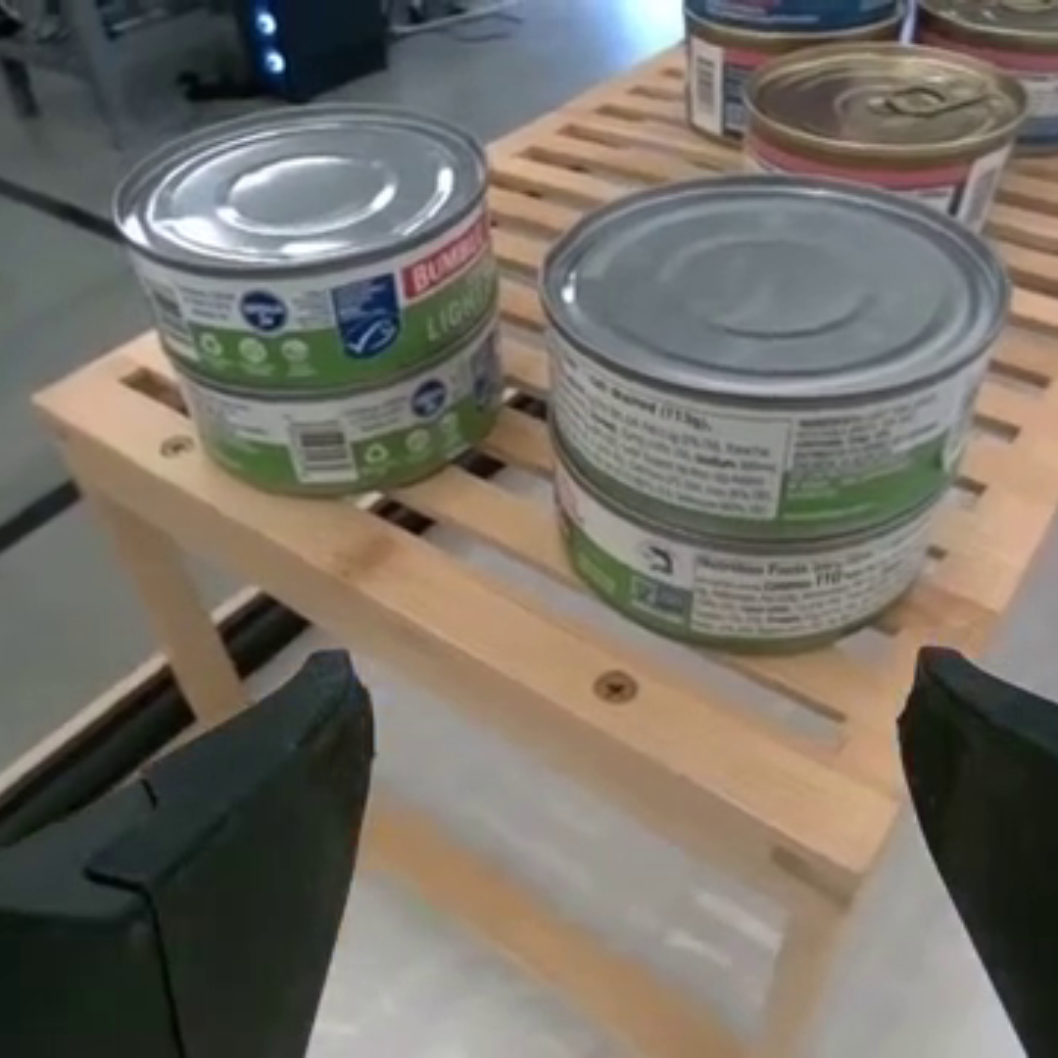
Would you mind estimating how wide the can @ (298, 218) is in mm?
76 mm

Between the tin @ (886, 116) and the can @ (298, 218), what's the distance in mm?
194 mm

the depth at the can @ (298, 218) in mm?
207 mm

